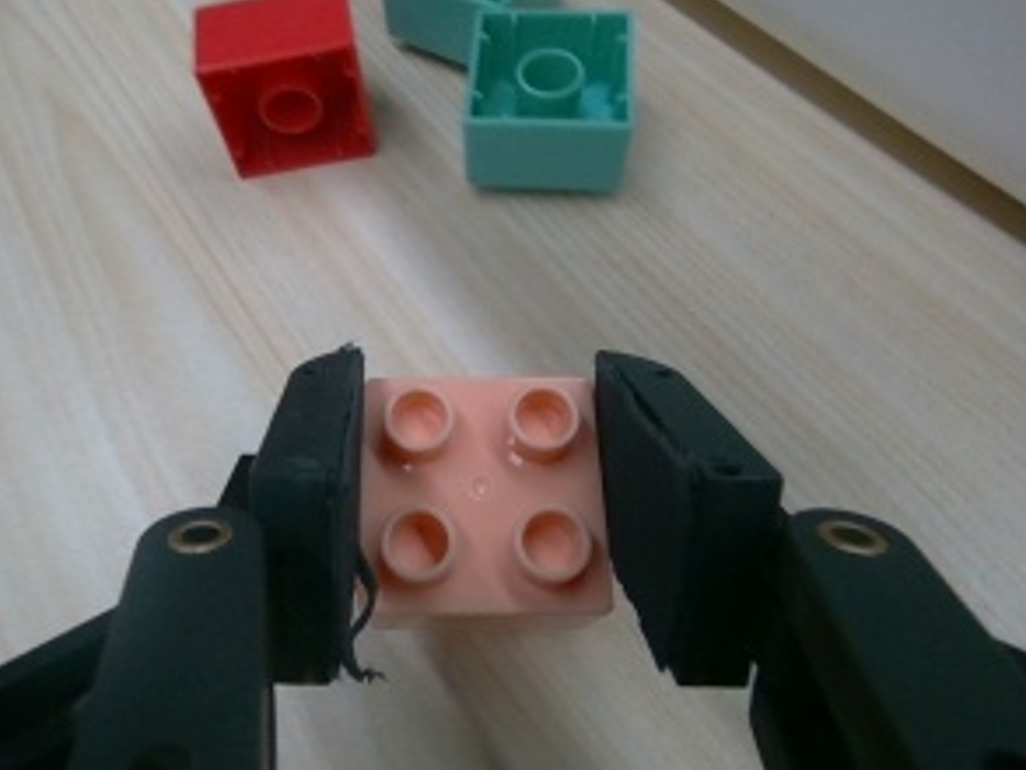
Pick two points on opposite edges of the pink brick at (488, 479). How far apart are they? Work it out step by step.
Physical span ≈ 3.0 cm
Edge pixels: (488, 379), (488, 614)
Apparent span = 614 − 379 = 235 px
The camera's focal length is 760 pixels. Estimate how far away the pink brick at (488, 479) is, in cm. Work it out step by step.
Distance = focal length × physical span / apparent span = 760 × 3.0 / 235 = 9.7 cm
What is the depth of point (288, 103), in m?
0.159
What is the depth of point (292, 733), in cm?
12.0
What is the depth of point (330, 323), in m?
0.153
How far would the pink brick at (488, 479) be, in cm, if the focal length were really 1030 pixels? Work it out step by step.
Distance = focal length × physical span / apparent span = 1030 × 3.0 / 235 = 13.1 cm
